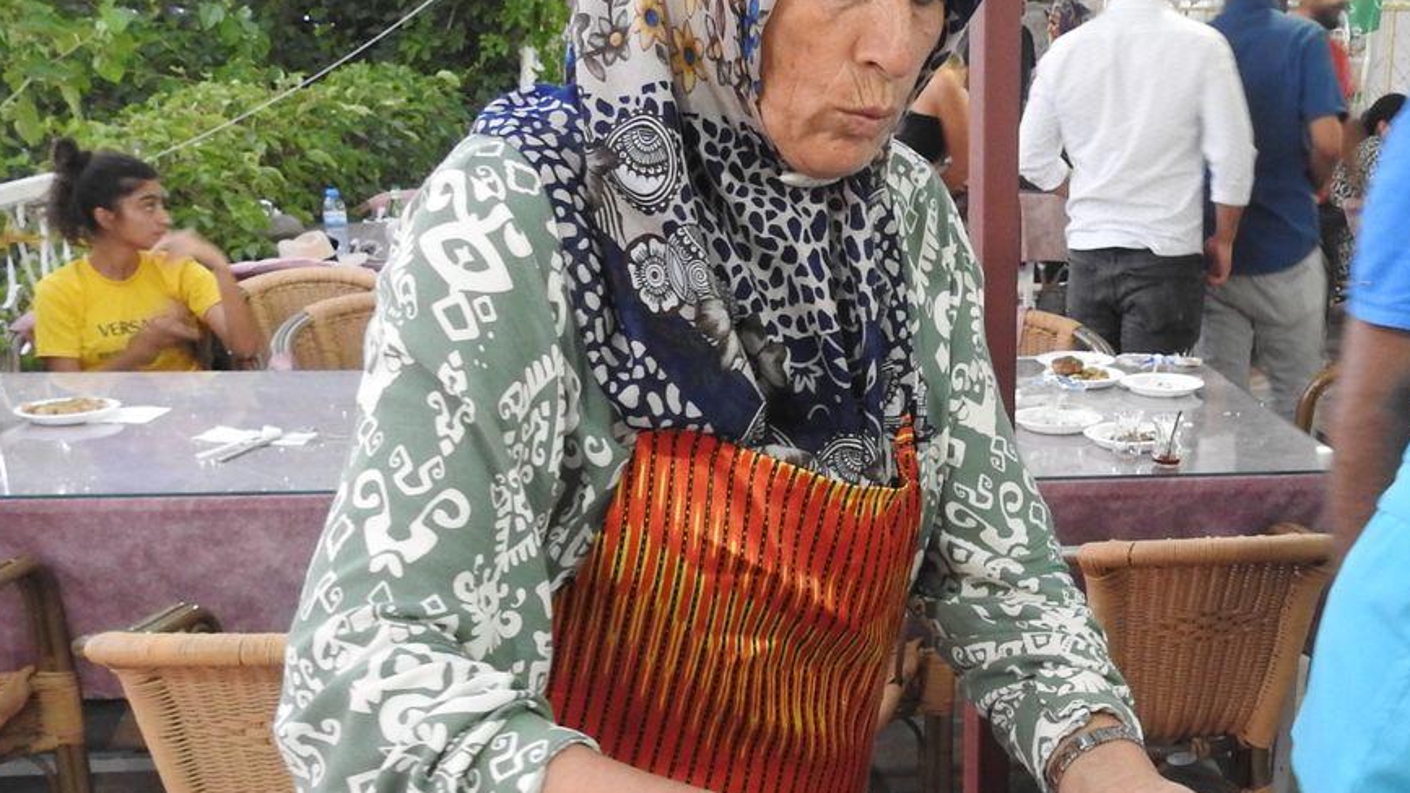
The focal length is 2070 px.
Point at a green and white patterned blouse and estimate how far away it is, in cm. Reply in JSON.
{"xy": [527, 517], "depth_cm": 121.4}
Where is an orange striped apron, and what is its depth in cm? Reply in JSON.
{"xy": [682, 697], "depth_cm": 137.3}
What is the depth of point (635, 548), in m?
1.312
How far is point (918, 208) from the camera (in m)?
1.462
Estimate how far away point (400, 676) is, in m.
1.106
